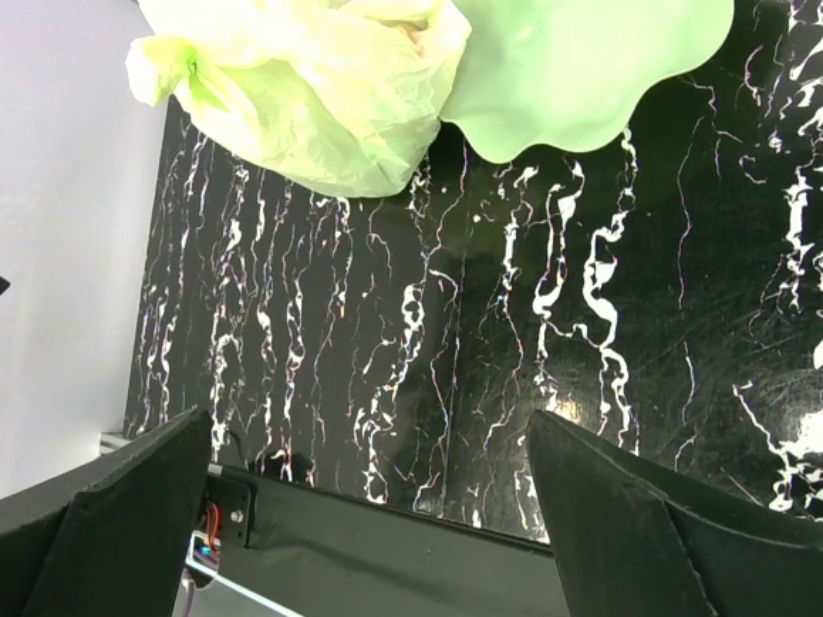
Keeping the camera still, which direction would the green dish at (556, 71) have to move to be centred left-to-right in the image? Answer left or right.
left
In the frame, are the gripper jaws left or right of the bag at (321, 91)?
right
